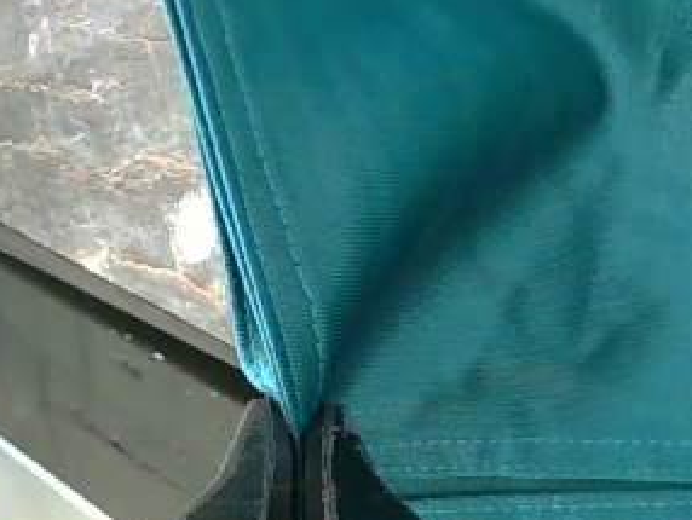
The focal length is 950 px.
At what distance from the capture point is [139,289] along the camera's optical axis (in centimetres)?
33.6

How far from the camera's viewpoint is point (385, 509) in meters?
0.098

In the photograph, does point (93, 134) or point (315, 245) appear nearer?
point (315, 245)

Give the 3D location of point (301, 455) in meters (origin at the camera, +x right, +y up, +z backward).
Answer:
(-0.006, -0.024, -0.117)

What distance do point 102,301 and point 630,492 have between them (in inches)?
8.89

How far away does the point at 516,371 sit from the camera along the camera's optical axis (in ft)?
0.625

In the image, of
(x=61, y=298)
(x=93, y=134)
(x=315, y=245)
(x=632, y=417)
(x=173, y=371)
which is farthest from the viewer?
(x=61, y=298)

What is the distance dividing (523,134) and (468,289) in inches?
1.26

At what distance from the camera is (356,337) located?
167 millimetres

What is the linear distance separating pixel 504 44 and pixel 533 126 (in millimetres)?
17

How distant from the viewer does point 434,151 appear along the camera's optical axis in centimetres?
18.1

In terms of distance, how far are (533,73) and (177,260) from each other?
0.529ft

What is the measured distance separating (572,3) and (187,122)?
133mm

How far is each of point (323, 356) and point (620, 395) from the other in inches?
2.90

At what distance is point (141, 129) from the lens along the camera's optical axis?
0.294 meters

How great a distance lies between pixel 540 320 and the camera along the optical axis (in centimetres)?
19.1

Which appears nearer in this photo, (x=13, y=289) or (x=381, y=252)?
(x=381, y=252)

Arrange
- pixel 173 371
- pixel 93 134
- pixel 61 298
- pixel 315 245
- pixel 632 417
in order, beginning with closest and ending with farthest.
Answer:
pixel 315 245
pixel 632 417
pixel 93 134
pixel 173 371
pixel 61 298

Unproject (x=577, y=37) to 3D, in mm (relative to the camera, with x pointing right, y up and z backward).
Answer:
(44, 42, -182)

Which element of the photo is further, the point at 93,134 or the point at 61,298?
the point at 61,298

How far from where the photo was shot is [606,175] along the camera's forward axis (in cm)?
18.8

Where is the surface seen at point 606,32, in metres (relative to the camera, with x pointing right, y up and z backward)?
(0.049, 0.043, -0.180)

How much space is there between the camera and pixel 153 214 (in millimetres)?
310
